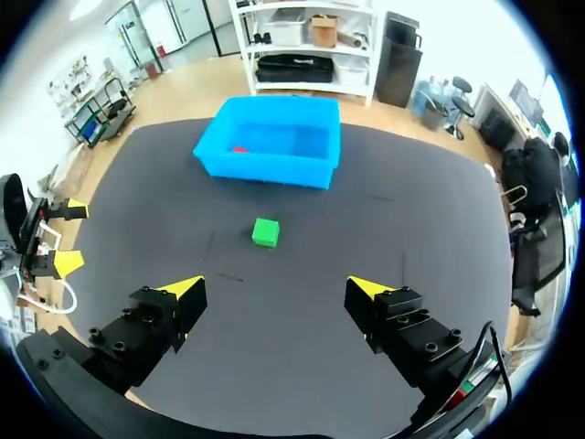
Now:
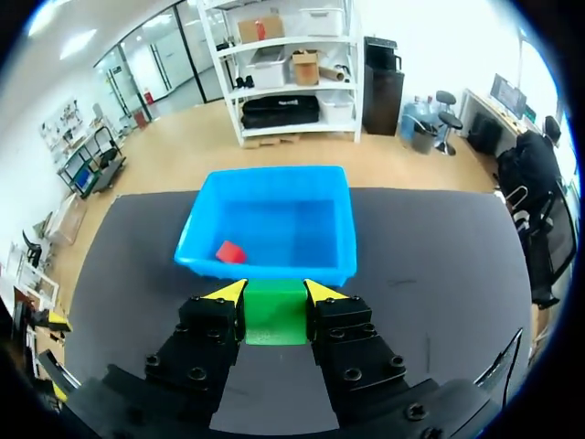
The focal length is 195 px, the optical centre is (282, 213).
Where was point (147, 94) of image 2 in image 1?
[160, 47]
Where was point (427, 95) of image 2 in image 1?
[443, 78]
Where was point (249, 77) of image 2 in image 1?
[266, 34]
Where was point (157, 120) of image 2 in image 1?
[169, 71]
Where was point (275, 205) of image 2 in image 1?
[280, 128]
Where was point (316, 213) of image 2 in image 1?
[314, 136]
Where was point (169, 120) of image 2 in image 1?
[182, 71]
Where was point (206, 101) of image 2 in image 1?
[220, 55]
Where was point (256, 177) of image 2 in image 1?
[267, 103]
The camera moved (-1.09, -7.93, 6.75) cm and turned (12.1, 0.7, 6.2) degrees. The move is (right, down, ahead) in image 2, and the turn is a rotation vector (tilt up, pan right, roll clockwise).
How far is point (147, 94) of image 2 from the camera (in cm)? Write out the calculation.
Same point in image 1: (160, 47)
Lens distortion: too large to triangulate
Estimated depth ~ 260.4 cm
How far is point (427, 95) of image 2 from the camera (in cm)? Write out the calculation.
Same point in image 1: (443, 78)
Lens distortion: too large to triangulate
Estimated depth ~ 128.5 cm
